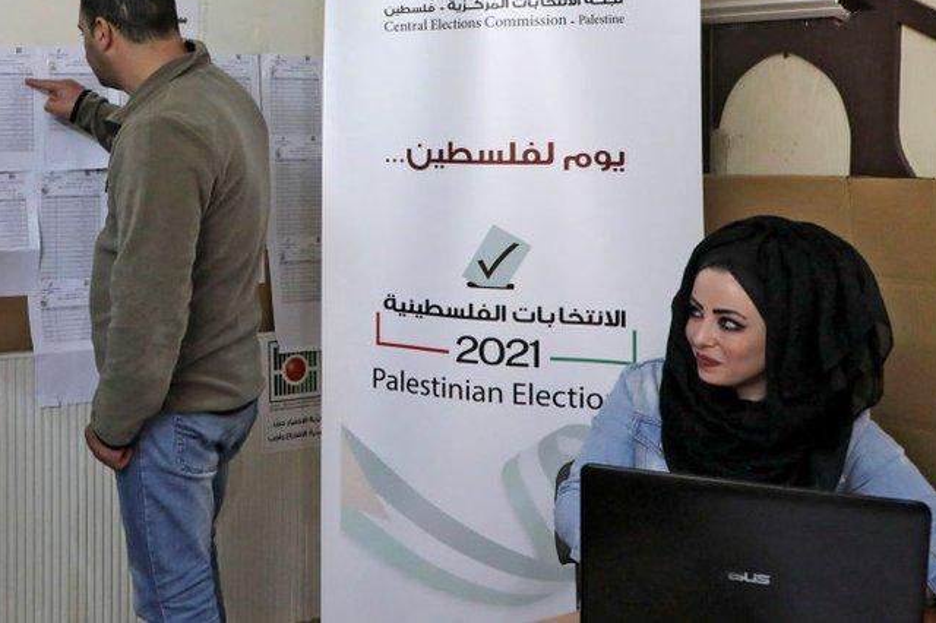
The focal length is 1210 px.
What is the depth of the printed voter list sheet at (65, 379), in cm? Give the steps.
Edge pixels: (34, 376), (97, 376)
Real span ~ 15.2 cm
Span in the image = 97 - 34 = 63 px
Depth = focal length * real span / span in the image = 1210 * 15.2 / 63 = 291.9 cm
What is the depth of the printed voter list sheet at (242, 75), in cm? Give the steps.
Edge pixels: (213, 55), (262, 105)
Real span ~ 18.1 cm
Span in the image = sqrt((262 - 213)**2 + (105 - 55)**2) = 70 px
Depth = focal length * real span / span in the image = 1210 * 18.1 / 70 = 312.9 cm
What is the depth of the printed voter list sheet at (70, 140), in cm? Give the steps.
Edge pixels: (79, 46), (79, 170)
Real span ~ 29.8 cm
Span in the image = 170 - 46 = 124 px
Depth = focal length * real span / span in the image = 1210 * 29.8 / 124 = 290.8 cm
